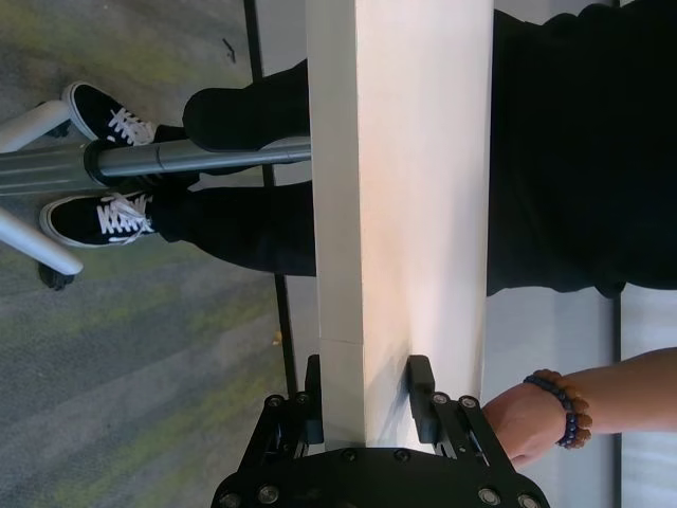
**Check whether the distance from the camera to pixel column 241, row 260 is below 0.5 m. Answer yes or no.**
No

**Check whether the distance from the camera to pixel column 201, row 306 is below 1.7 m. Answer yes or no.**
Yes

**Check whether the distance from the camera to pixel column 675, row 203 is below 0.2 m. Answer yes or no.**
No

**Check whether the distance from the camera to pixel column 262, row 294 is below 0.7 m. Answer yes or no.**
No

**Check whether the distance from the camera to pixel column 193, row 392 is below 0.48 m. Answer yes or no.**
No

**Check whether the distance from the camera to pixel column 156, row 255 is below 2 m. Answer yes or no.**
Yes

